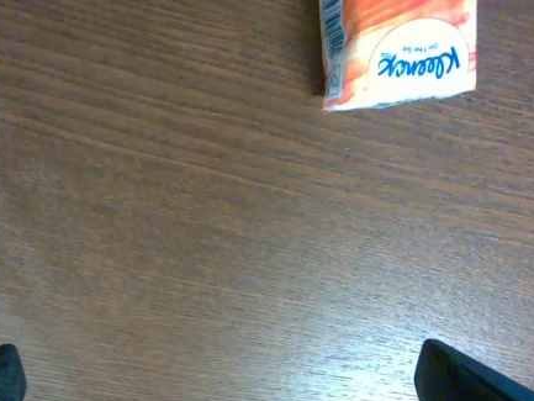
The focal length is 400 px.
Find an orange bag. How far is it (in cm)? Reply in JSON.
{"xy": [398, 42], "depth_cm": 14.0}
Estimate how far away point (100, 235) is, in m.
0.190
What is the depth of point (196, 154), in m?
0.182
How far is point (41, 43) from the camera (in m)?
0.170
